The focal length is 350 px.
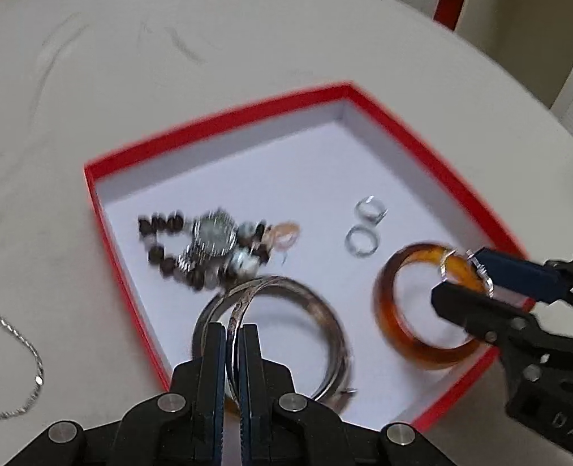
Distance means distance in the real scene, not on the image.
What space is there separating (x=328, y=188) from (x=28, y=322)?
0.668 feet

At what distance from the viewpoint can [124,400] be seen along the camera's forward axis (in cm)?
13.9

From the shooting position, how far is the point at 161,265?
0.178 metres

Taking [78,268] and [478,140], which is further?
[478,140]

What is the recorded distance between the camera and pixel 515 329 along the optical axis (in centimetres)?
10.7

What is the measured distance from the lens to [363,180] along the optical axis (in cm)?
24.1

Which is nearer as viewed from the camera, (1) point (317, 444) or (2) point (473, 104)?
(1) point (317, 444)

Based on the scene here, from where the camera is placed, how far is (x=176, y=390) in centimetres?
8.0

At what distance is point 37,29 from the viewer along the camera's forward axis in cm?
37.9

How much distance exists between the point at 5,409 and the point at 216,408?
140 mm

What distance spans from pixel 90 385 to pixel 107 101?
0.802 feet

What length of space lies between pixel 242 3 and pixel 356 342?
0.515 meters

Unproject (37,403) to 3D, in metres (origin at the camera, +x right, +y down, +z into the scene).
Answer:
(-0.121, 0.087, 0.125)

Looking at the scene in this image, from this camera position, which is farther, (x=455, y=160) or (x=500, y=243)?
(x=455, y=160)

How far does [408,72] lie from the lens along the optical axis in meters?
0.383

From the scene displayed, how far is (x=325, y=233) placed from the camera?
0.210 m

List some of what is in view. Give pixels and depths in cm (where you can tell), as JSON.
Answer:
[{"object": "beaded watch", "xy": [215, 239], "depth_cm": 18.7}, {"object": "thin silver bangle", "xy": [314, 311]}, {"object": "amber bangle", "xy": [393, 323]}, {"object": "red box", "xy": [116, 249]}]

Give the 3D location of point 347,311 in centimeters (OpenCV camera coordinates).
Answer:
(3.4, 4.1, 18.3)
